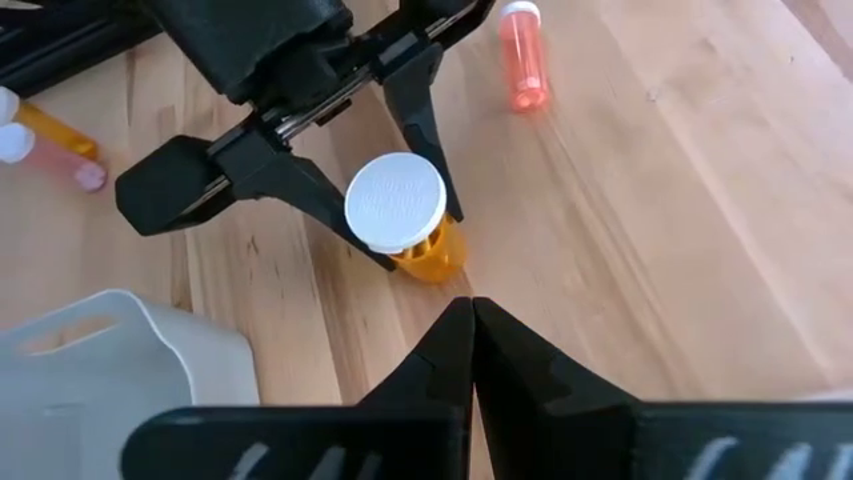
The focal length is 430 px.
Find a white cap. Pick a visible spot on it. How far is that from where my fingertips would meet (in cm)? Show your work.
Where the fingertips would meet: at (478, 312), depth ≈ 10.9 cm
White cap: at (395, 206), depth ≈ 18.5 cm
Ahead = object depth − fingertip depth = 18.5 − 10.9 = 7.6 cm
Right of the fingertips ≈ -2.8 cm
Down from the fingertips ≈ -3.2 cm
Distance = √(ahead² + right² + down²) = √(7.6² + (-2.8)² + (-3.2)²) = 8.7 cm
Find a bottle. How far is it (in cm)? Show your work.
Position in the image: (520, 32)
Edges: (504, 58), (543, 54)
Size in pixels = √((543 − 504)² + (58 − 54)²) = 39 px
Actual size ≈ 2.3 cm
Depth = focal length × actual size ÷ size in pixels = 430 × 2.3 ÷ 39 = 25.4 cm
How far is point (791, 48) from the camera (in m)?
0.235
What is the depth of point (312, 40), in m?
0.160
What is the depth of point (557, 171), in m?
0.246
